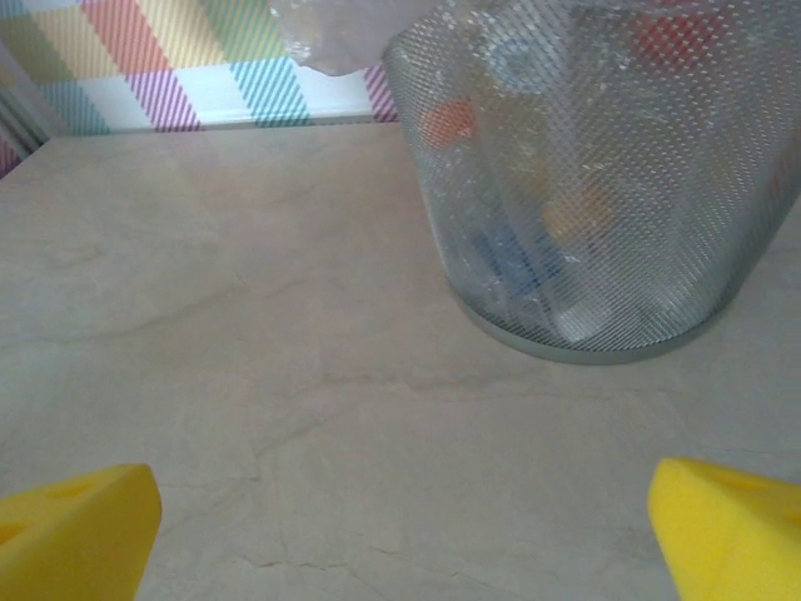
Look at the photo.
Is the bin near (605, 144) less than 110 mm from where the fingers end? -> No
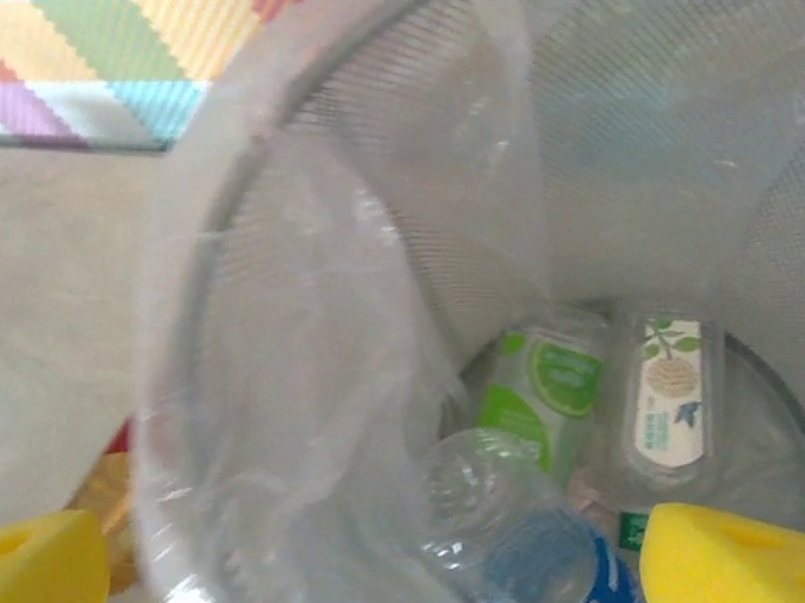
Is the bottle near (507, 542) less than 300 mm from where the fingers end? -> Yes
